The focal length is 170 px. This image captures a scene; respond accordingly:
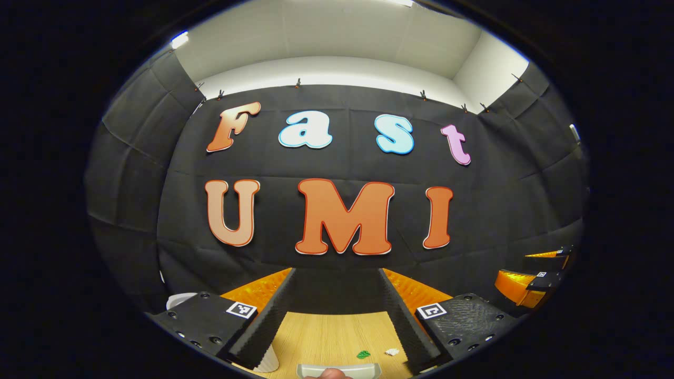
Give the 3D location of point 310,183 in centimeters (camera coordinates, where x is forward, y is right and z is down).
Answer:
(73.1, -11.5, -4.1)

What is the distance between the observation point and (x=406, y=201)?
774 millimetres

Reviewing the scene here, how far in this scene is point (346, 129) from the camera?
2.710 ft

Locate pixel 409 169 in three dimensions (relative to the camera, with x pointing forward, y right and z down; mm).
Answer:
(813, 379, -133)

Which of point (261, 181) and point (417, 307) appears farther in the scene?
point (261, 181)

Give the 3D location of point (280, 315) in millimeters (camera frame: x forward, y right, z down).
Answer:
(77, -37, 91)

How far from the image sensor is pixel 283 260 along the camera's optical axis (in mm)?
671

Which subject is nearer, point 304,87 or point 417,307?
point 417,307

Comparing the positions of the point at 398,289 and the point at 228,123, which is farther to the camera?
the point at 228,123

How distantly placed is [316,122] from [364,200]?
0.53 m

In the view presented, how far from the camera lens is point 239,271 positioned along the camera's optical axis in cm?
64.7

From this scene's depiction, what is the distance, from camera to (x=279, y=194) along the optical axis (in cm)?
71.8

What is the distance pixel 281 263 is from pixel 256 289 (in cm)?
67.6

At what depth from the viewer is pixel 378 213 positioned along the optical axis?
2.405ft

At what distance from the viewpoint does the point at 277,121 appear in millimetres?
820

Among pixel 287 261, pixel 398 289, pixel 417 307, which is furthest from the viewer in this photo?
pixel 287 261

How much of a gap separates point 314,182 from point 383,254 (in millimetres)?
487

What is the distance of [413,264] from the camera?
718mm

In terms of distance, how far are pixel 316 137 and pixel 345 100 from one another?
36.5 centimetres

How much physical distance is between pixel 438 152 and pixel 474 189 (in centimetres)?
38.7

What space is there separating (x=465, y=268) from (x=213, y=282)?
150.6 centimetres

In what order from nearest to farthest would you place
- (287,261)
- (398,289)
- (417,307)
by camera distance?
(417,307) < (398,289) < (287,261)

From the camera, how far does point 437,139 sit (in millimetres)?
884
